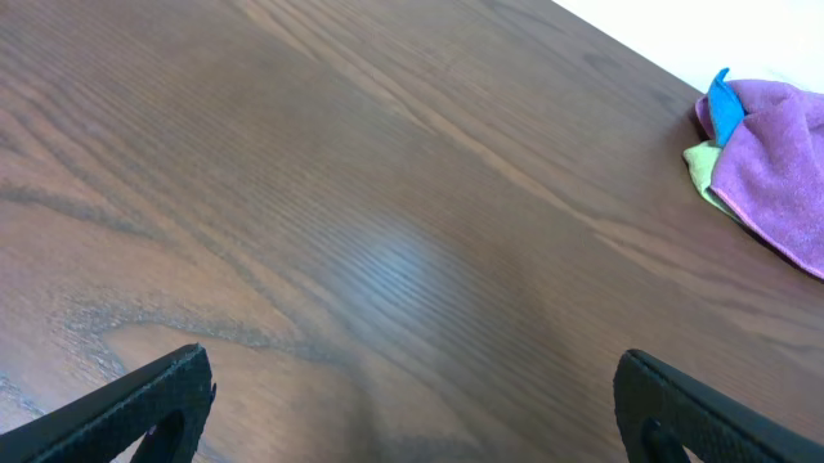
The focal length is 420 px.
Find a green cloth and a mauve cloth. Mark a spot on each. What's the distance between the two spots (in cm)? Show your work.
Green cloth: pixel (702, 154), depth ≈ 39.5 cm
Mauve cloth: pixel (767, 174), depth ≈ 36.1 cm
Gap across the image ≈ 4.0 cm
Depth gap = 39.5 - 36.1 = 3.4 cm
Distance = sqrt(gap across the image^2 + depth gap^2) = sqrt(4.0^2 + 3.4^2) = 5.2 cm
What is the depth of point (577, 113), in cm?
38.9
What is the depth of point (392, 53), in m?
0.349
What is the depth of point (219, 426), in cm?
17.1
